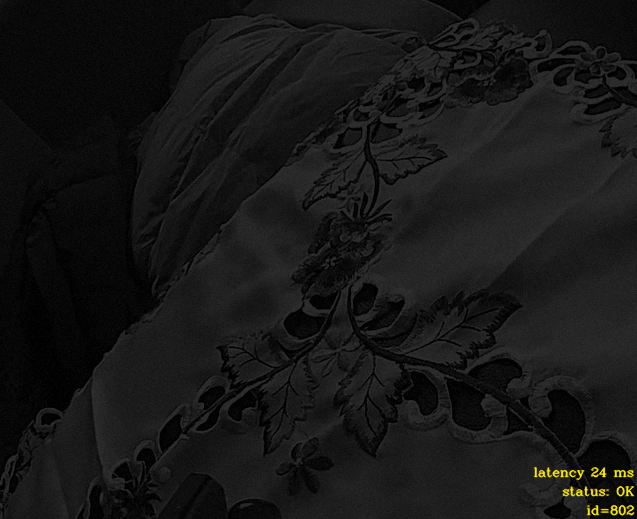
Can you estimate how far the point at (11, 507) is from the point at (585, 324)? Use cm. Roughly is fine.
47 cm
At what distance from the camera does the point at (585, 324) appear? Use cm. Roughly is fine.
19 cm
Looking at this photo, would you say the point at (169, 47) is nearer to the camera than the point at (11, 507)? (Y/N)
N
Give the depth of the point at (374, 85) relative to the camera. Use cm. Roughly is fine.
43 cm
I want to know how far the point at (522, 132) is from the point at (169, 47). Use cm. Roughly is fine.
71 cm
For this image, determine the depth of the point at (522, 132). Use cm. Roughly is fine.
28 cm
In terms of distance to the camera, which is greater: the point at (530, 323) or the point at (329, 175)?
the point at (329, 175)
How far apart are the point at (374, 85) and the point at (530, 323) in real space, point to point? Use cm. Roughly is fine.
28 cm
